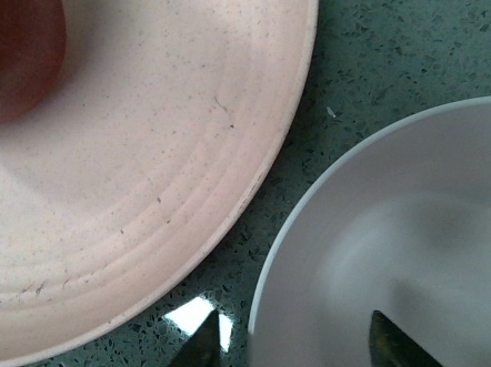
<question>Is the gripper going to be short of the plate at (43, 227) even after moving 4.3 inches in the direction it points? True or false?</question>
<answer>False.</answer>
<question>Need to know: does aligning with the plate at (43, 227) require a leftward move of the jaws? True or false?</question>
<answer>True.</answer>
